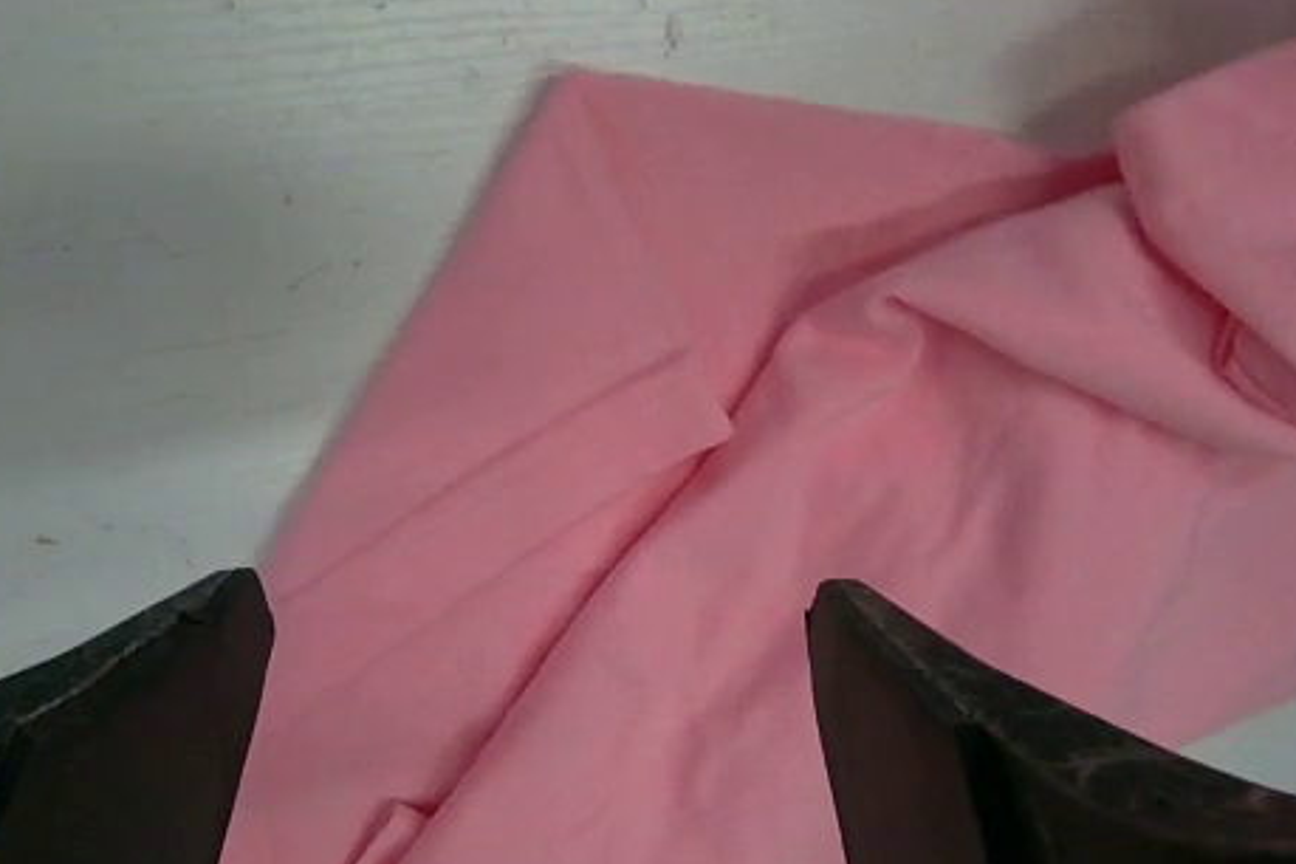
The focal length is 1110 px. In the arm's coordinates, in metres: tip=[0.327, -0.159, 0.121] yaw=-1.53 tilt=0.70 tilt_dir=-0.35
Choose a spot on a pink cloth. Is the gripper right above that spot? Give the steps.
Pink cloth: pixel (1130, 410)
Spot straight below the gripper: (412, 445)
Gap right in the image ≈ 0.170 m
Gap up in the image ≈ 0.003 m
Image right, in the arm's axes = (cos(yaw), sin(yaw)) = (cos(-1.53), sin(-1.53)) = (0.041, -0.999)
Image up, in the arm's axes = (-sin(yaw), cos(yaw)) = (0.999, 0.041)
Move = gap right × image right + gap up × image up = 0.170 × (0.041, -0.999) + 0.003 × (0.999, 0.041) = (0.010, -0.170) m
Target = tip + move = (0.327, -0.159) + (0.010, -0.170) = (0.337, -0.329) m
Length of the move = √(0.010² + (-0.170)²) = 0.170 m
Lined up (within 0.02 m)? 0.170 ≥ 0.02, so no
